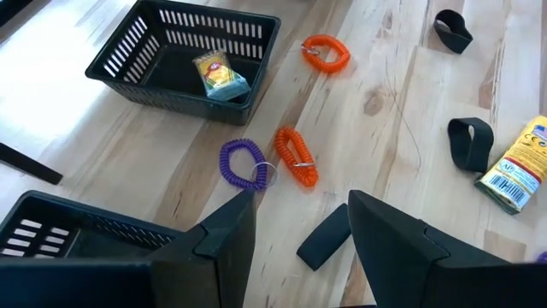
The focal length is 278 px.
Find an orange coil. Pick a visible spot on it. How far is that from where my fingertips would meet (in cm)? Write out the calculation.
Where the fingertips would meet: at (300, 204), depth ~ 11.0 cm
Orange coil: at (294, 158), depth ~ 25.2 cm
Forward = object depth - fingertip depth = 25.2 - 11.0 = 14.2 cm
Right of the fingertips ~ 0.7 cm
Down from the fingertips ~ -1.7 cm
Straight-line distance = sqrt(forward**2 + right**2 + down**2) = sqrt(14.2**2 + 0.7**2 + (-1.7)**2) = 14.3 cm
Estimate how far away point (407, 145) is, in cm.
26.4
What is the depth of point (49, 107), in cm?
29.8
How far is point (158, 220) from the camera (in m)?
0.240
